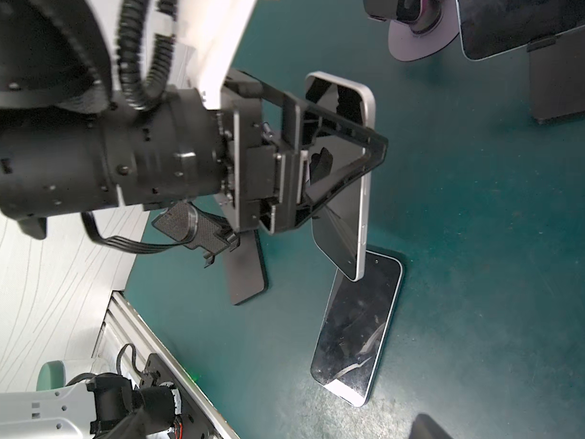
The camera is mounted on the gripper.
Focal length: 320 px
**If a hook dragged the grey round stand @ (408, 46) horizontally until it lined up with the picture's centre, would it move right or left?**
left

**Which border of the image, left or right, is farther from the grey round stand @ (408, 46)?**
left

